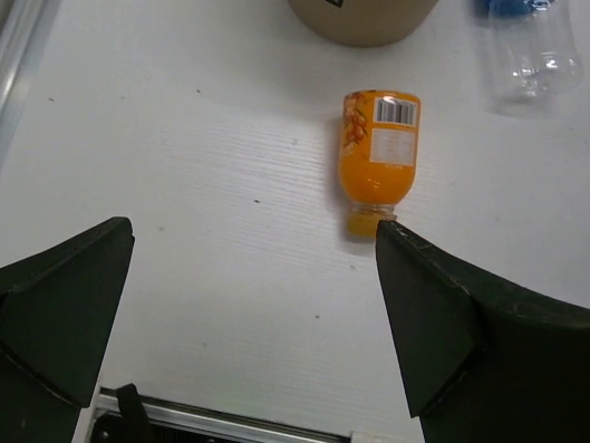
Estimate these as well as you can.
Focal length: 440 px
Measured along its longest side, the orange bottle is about 11.6 centimeters.
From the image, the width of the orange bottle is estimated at 5.9 centimeters.
